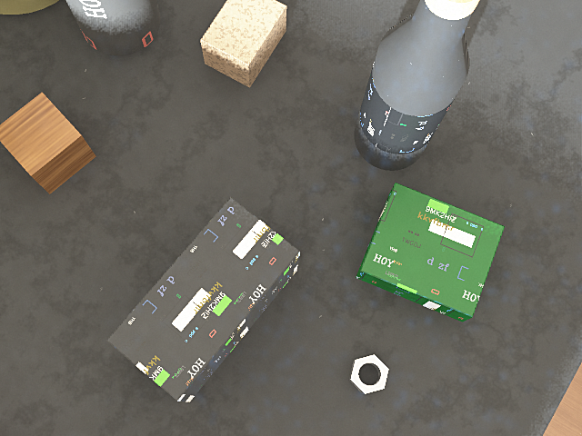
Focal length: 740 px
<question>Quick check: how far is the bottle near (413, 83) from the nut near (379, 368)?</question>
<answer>216 mm</answer>
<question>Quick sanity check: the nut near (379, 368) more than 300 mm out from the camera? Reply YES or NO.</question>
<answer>YES</answer>
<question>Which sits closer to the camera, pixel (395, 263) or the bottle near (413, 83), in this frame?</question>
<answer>the bottle near (413, 83)</answer>
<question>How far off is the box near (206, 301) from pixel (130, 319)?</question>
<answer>52 mm</answer>
